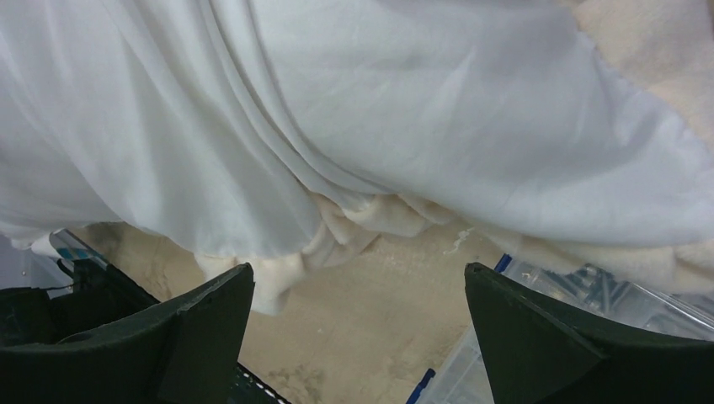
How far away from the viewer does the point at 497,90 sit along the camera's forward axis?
137 millimetres

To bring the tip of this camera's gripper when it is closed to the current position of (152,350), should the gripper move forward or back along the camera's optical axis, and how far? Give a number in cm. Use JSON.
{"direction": "back", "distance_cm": 7.2}

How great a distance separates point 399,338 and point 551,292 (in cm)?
13.5

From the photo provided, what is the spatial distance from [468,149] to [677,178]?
8.2 cm

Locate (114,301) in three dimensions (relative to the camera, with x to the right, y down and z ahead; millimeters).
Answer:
(-337, 128, 490)

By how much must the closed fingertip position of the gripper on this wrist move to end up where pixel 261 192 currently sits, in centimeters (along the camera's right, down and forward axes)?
(-4.8, -3.3, 3.0)

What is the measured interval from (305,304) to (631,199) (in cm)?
27.3

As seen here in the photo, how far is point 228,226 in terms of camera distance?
0.19 meters

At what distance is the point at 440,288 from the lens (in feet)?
0.91

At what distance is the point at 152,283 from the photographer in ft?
1.53

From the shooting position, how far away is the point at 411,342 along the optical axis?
294 millimetres

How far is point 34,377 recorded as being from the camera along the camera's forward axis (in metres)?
0.05

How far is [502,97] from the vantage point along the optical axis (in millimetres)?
138

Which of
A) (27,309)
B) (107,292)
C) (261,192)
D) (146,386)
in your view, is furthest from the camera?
(107,292)

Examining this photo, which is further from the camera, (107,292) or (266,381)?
(107,292)

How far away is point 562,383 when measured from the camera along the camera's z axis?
77 mm

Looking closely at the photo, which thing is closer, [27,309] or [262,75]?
[262,75]

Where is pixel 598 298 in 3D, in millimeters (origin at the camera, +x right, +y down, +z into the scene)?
(126, 49, 195)

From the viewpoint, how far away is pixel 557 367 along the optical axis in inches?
3.07

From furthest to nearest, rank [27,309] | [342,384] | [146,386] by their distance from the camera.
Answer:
[27,309] > [342,384] > [146,386]

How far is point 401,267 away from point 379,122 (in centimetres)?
16.5

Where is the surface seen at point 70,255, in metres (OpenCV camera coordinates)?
(-0.440, 0.072, 0.541)

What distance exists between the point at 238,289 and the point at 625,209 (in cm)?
15.1

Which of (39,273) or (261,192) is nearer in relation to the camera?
(261,192)

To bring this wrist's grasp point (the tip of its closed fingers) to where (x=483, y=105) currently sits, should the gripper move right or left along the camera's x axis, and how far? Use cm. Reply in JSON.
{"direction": "right", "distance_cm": 4.7}

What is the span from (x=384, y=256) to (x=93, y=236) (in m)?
0.47

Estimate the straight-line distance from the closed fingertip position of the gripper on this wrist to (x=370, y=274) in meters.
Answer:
0.16
